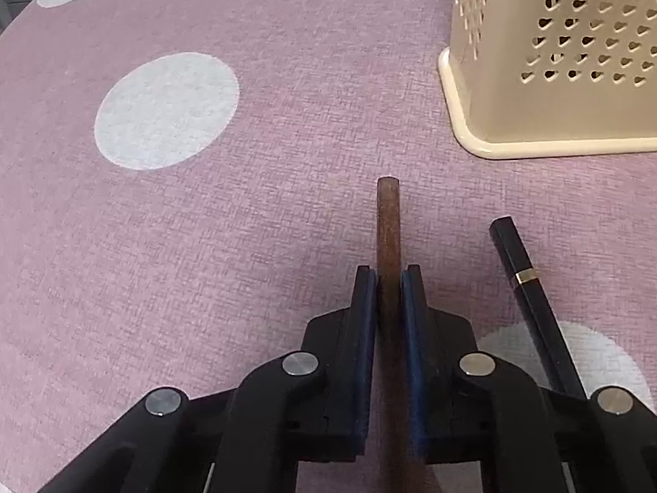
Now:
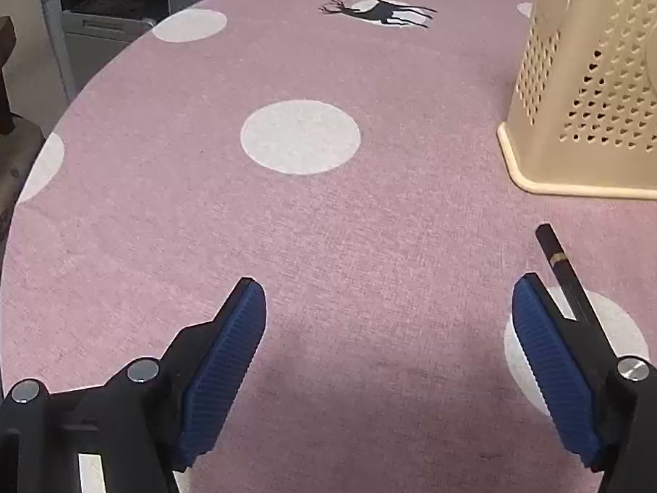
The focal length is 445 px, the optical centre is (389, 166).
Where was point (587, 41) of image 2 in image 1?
out of view
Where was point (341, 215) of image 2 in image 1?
[200, 229]
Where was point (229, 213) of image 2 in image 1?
[70, 241]
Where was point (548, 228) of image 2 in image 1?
[508, 224]
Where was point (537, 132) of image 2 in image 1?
[483, 70]
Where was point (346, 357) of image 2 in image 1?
hidden
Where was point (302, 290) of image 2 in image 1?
[145, 354]
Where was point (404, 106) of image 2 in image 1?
[306, 40]
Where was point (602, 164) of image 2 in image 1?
[593, 109]
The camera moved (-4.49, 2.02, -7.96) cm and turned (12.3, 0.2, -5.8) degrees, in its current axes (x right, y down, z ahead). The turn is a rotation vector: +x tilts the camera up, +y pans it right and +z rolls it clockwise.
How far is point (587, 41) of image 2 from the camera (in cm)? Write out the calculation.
In image 1: out of view, so can't triangulate
Estimated depth ≈ 17.5 cm
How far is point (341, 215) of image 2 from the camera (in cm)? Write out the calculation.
In image 1: (200, 229)
Lens distortion: too large to triangulate
Estimated depth ≈ 21.2 cm
